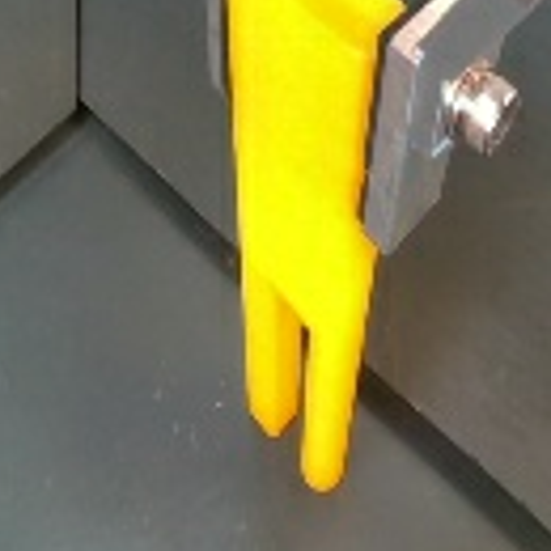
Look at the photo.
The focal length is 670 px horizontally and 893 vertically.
Operator: Would you say the surface at column 421, row 175 or the surface at column 345, row 498 is farther from the camera? Return JSON.
Robot: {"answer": "surface at column 345, row 498"}
Operator: How far does the camera sit from the surface at column 404, row 95? [mm] Return JSON.
Robot: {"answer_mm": 112}
Operator: closest to cam between the surface at column 540, row 392 and the surface at column 341, row 298? Return JSON.
Robot: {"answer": "surface at column 341, row 298"}
Operator: From where this photo was taken, how far away is the surface at column 404, row 320? [mm] Return JSON.
Robot: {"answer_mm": 239}
Operator: What's the depth of the surface at column 52, row 531 in this frame? [mm] Return JSON.
Robot: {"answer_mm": 233}
